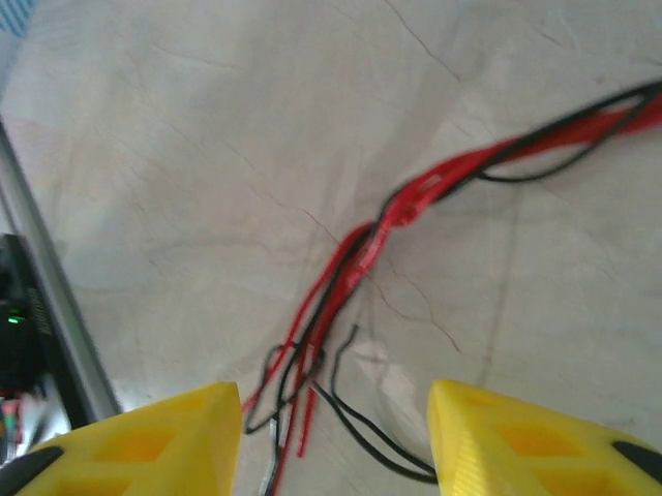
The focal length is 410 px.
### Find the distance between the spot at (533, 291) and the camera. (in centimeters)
10.9 centimeters.

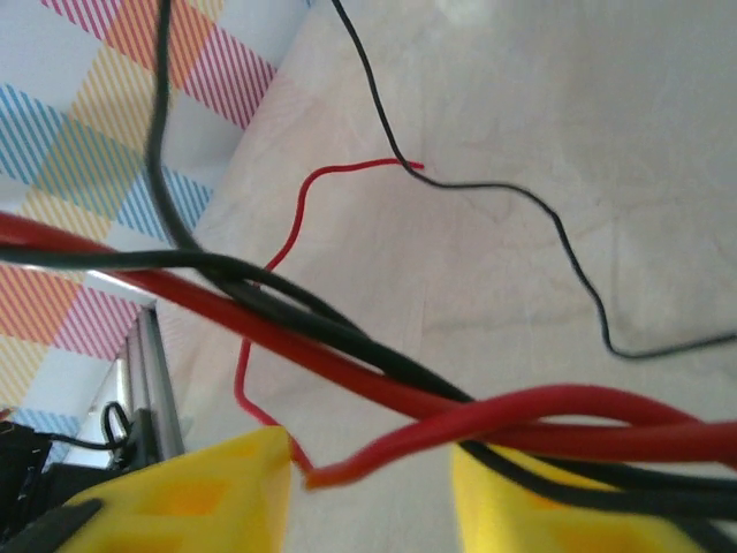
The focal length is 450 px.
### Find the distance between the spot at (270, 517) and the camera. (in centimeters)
7.7 centimeters.

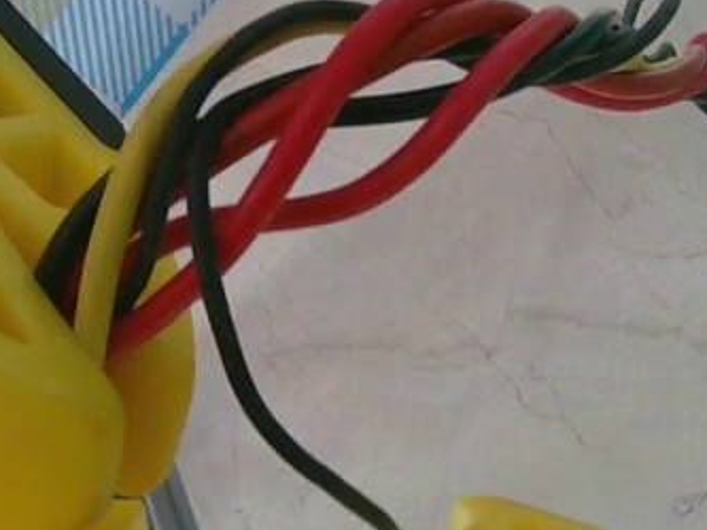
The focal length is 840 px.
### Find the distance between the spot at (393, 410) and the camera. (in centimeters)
33.4 centimeters.

